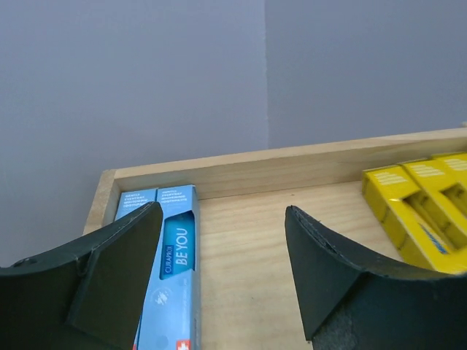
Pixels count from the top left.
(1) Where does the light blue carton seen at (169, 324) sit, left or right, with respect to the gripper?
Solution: left
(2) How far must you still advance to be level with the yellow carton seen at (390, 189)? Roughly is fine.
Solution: roughly 8 cm
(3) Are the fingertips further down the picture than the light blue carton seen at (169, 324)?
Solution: no
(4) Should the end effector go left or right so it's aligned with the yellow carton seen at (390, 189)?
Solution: right
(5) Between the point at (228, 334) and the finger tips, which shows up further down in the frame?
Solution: the point at (228, 334)
